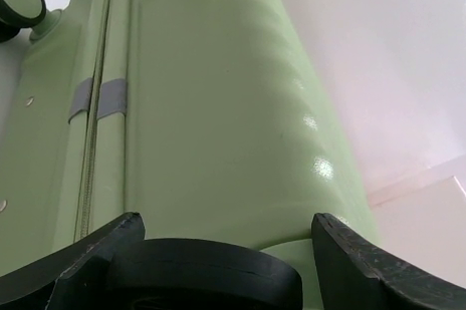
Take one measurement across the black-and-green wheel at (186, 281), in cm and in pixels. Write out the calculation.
True size: about 5.1 cm
Opposite edges: (107, 272), (302, 296)
Size in the image = sqrt((302 - 107)^2 + (296 - 272)^2) = 196 px
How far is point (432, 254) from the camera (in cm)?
90.4
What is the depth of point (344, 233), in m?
0.118
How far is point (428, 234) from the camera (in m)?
0.933
